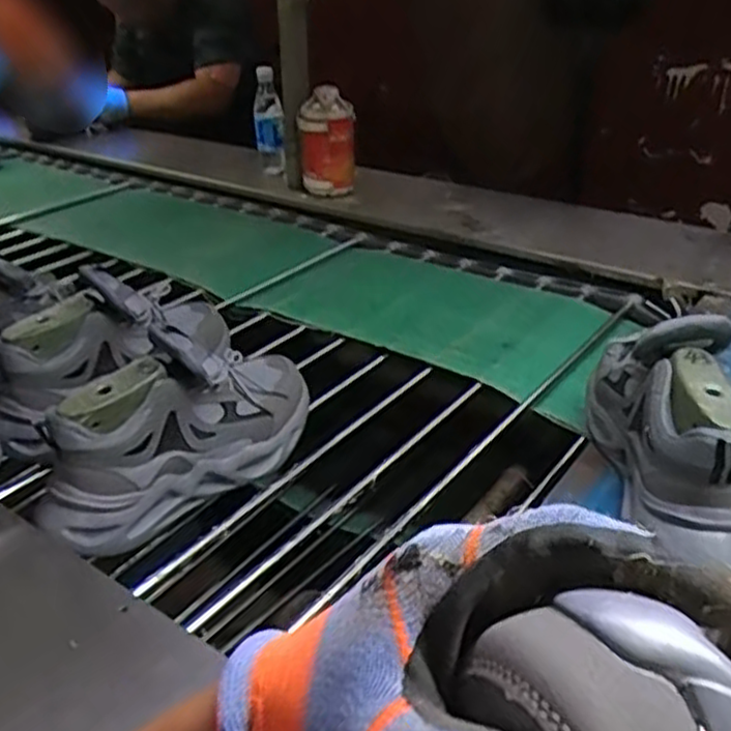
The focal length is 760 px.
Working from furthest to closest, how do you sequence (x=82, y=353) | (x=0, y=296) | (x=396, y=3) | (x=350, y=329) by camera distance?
(x=396, y=3) > (x=350, y=329) > (x=0, y=296) > (x=82, y=353)

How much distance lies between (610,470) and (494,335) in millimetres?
339

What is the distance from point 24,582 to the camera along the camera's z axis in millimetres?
605

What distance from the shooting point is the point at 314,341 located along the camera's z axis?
3.435 feet

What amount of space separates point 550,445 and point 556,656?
2.270ft

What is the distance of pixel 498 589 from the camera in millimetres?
203

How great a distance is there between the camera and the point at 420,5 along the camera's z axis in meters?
1.37

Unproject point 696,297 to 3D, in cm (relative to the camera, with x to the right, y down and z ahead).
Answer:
(45.7, -9.4, 104.7)

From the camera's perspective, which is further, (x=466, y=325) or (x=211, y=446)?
(x=466, y=325)

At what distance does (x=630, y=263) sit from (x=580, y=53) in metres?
0.57

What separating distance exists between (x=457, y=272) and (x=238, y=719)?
1046 mm

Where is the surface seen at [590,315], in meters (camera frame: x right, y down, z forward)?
(0.319, -0.071, 1.073)

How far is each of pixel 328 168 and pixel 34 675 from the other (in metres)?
1.02

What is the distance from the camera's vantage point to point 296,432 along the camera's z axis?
32.42 inches

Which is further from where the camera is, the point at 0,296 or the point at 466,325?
the point at 466,325

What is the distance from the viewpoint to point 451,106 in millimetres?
1554

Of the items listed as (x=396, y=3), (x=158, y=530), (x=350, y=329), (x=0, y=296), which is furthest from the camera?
(x=396, y=3)

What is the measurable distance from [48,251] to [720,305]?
1081 millimetres

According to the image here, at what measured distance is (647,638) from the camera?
0.18m

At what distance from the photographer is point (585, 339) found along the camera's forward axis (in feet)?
3.38

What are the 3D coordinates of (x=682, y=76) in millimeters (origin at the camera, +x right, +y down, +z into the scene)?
(945, -862, 2259)

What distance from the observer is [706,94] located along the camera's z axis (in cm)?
228.1

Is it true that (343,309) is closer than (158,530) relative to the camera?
No
